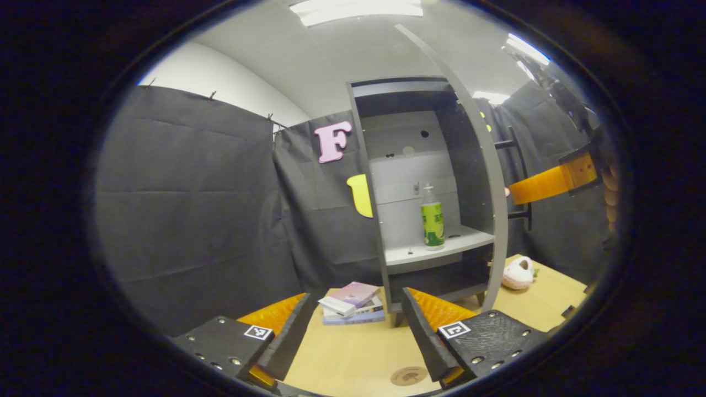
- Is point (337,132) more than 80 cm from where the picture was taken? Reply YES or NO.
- YES
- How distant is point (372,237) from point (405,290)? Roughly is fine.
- about 98 cm
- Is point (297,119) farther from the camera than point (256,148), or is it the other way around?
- point (297,119)
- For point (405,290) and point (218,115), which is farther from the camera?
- point (218,115)
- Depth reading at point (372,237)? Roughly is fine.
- about 109 cm
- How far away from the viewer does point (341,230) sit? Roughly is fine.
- about 113 cm
